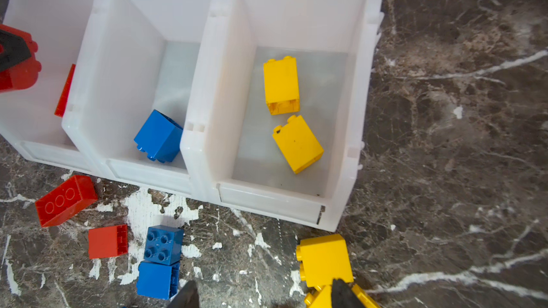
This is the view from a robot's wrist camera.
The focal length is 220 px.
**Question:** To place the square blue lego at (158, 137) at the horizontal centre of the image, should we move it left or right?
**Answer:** right

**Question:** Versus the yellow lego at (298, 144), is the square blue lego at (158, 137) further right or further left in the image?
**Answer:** left

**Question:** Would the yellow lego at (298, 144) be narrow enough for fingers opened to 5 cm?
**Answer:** yes

